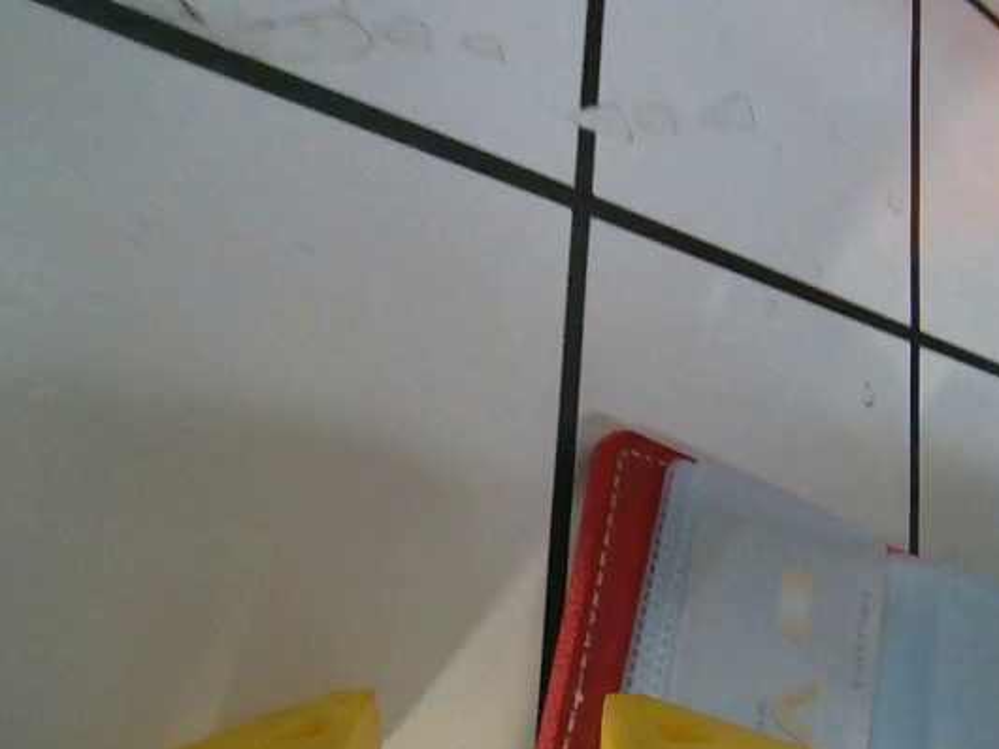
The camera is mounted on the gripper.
<question>Someone sees this photo reflected in a mirror. Which half, right or left, should they look at to find the pale VIP card @ (779, 631)?</question>
<answer>left</answer>
<question>If the image were rotated by two quarter turns, would the pale VIP card @ (779, 631) sit on the right or left?</question>
<answer>left</answer>
